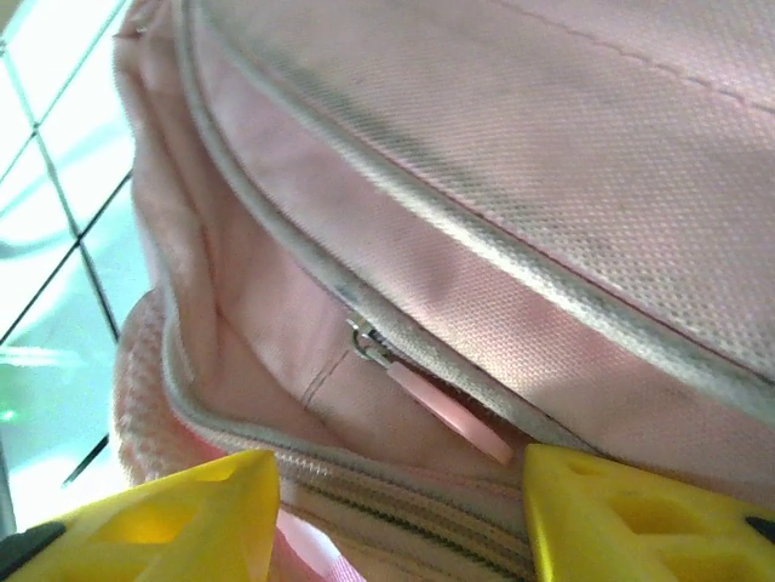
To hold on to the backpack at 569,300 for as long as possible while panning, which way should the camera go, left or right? right
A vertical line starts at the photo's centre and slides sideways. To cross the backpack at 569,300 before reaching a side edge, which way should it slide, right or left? right
